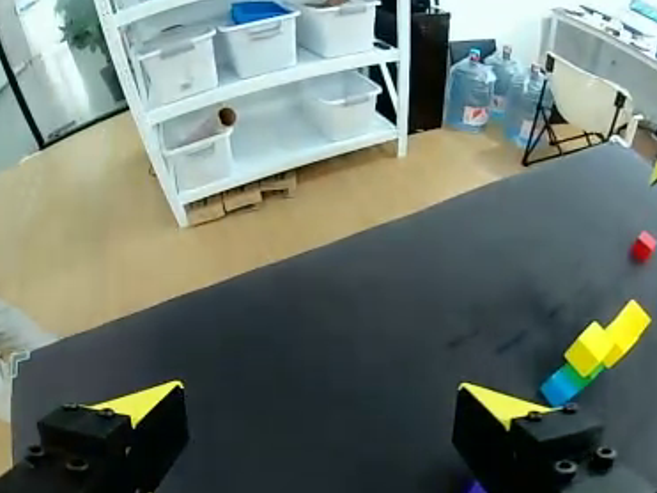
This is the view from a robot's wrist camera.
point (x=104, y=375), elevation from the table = 0.0in
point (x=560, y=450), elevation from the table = 10.3in
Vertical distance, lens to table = 13.3in
